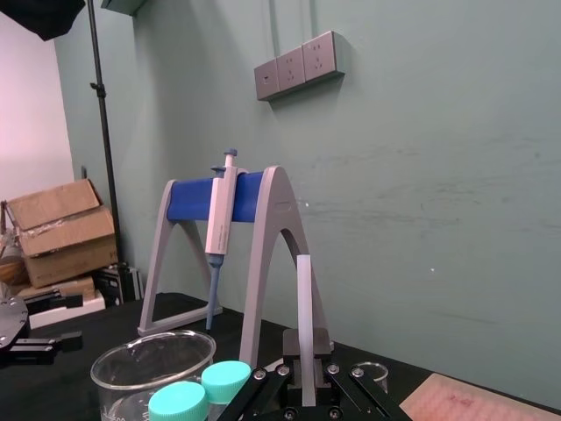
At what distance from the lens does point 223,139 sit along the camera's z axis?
3.658 ft

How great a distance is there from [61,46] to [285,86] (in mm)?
2139

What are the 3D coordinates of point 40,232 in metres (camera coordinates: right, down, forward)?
(-1.120, 0.078, 1.575)

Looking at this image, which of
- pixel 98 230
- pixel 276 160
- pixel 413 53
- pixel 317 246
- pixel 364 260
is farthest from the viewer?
pixel 98 230

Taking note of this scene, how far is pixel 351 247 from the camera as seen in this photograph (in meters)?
0.814

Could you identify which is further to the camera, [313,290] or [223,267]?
[223,267]

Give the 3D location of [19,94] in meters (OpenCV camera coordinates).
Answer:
(-1.686, -0.777, 2.183)

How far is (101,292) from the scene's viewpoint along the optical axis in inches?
69.14

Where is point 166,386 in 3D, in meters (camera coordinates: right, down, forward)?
(-0.075, 0.110, 0.221)

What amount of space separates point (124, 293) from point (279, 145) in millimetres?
757

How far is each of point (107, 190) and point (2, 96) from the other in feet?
3.138

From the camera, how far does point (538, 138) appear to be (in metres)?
0.541

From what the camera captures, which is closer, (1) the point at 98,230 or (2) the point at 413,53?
(2) the point at 413,53

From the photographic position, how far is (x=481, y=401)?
28.7 cm

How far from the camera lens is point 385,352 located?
0.786 m

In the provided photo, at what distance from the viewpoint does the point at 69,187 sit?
5.529 ft

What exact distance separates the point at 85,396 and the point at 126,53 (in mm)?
1529

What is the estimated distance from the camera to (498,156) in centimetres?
58.3

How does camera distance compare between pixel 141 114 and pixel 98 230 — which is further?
pixel 98 230

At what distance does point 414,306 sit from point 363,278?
128 millimetres

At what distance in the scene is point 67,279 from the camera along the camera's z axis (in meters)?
1.682

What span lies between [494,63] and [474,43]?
51 millimetres

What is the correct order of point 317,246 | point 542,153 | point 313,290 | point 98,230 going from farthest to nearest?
point 98,230
point 317,246
point 542,153
point 313,290
